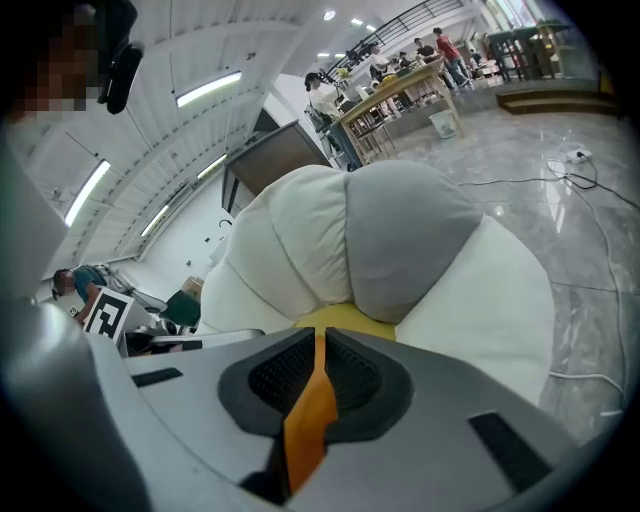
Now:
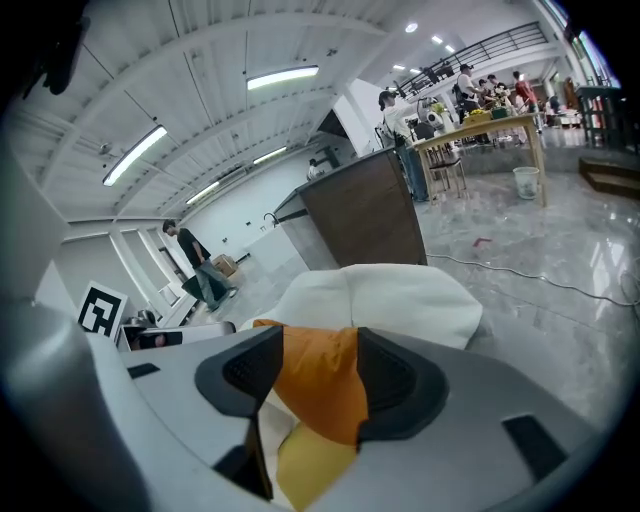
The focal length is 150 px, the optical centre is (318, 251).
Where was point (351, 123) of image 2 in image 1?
[283, 117]
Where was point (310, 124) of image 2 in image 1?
[245, 127]
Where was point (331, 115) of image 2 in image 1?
[263, 114]
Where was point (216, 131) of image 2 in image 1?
[155, 154]
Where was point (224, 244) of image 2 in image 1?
[189, 267]
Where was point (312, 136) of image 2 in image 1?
[249, 138]
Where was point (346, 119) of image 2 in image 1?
[277, 114]
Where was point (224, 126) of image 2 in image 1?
[162, 147]
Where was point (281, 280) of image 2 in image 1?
hidden
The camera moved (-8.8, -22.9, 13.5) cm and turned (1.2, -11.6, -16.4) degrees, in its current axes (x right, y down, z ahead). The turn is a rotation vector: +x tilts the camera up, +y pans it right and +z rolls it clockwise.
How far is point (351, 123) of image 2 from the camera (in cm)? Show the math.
Match in image 1: (283, 117)
Lens distortion: too large to triangulate
Estimated depth ≈ 320.1 cm
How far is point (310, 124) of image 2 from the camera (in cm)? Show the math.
Match in image 1: (245, 127)
Lens distortion: too large to triangulate
Estimated depth ≈ 387.3 cm
